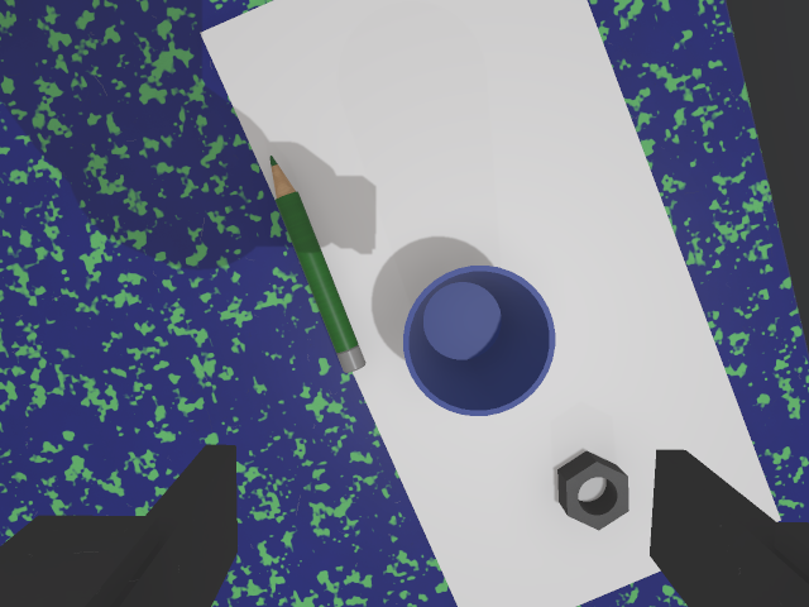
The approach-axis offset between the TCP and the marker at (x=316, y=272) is 27 centimetres.
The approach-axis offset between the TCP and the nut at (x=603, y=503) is 27 centimetres.
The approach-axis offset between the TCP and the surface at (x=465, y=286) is 28 centimetres.
